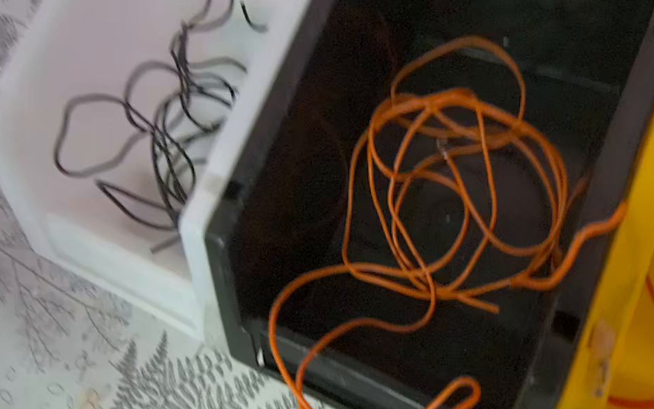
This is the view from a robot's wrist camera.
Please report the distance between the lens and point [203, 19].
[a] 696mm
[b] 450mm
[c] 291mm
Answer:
[c]
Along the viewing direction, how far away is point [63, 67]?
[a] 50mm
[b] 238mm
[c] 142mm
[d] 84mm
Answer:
[b]
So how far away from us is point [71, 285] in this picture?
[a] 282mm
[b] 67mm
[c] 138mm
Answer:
[a]
